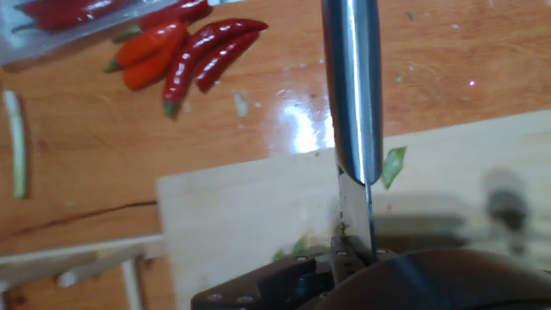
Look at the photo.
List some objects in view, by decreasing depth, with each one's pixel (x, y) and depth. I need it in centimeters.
1. pale green stalk: [12, 104], 35.8 cm
2. clear plastic bag: [33, 43], 35.7 cm
3. red chili pepper: [139, 76], 33.7 cm
4. red chili pepper: [178, 80], 33.3 cm
5. red chili pepper: [145, 45], 33.2 cm
6. red chili pepper: [210, 69], 33.0 cm
7. green vegetable piece: [299, 248], 30.9 cm
8. green vegetable piece: [393, 164], 30.1 cm
9. wooden cutting board: [485, 184], 29.2 cm

